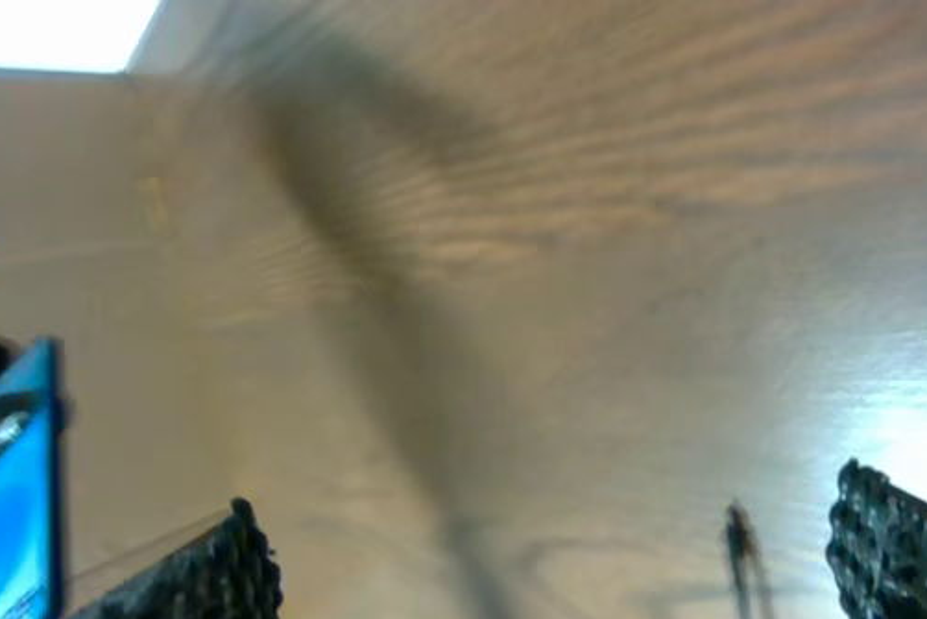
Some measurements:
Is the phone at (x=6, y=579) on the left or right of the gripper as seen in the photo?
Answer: left
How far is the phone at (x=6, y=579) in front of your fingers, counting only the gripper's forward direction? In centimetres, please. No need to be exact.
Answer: 9 cm
